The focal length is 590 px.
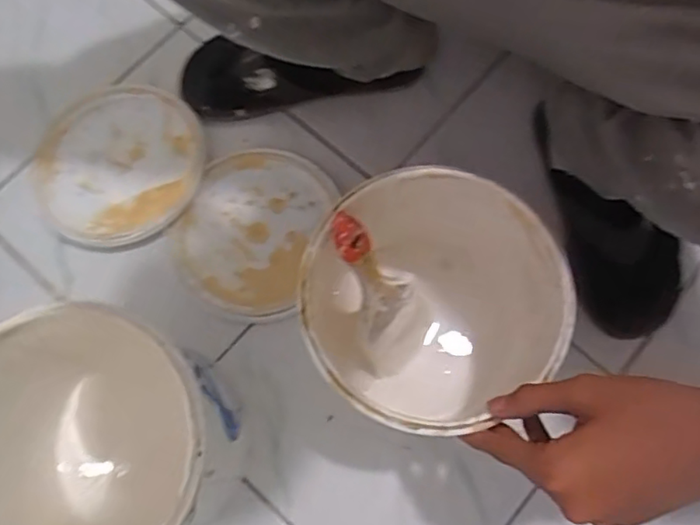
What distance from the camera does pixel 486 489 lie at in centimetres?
52.6

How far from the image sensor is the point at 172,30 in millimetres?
661

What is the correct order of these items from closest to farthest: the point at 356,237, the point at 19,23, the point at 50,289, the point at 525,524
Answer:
the point at 356,237
the point at 525,524
the point at 50,289
the point at 19,23

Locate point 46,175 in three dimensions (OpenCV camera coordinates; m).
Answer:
(-0.311, -0.090, 0.614)

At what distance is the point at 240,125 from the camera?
62.3cm

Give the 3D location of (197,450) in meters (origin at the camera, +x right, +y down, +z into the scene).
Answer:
(-0.095, 0.117, 0.373)

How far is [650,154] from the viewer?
438 millimetres

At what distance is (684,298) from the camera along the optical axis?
1.838 ft

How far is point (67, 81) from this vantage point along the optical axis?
639 mm

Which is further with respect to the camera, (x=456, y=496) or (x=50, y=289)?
(x=50, y=289)

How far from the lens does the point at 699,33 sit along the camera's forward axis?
1.039 feet

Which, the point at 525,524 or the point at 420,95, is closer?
the point at 525,524

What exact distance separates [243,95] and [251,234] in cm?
14.2

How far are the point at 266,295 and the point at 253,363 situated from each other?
66 millimetres

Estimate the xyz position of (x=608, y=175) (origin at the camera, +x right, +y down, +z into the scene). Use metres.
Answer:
(0.205, -0.069, 0.468)

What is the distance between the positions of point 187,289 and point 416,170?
10.55 inches

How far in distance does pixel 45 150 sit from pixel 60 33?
0.140 meters

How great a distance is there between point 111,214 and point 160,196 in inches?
2.09

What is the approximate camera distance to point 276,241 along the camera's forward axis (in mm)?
595

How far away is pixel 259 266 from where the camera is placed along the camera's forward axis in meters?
0.588

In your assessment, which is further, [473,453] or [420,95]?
[420,95]

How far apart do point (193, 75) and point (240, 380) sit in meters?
0.319

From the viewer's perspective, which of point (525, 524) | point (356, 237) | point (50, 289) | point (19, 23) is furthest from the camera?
point (19, 23)
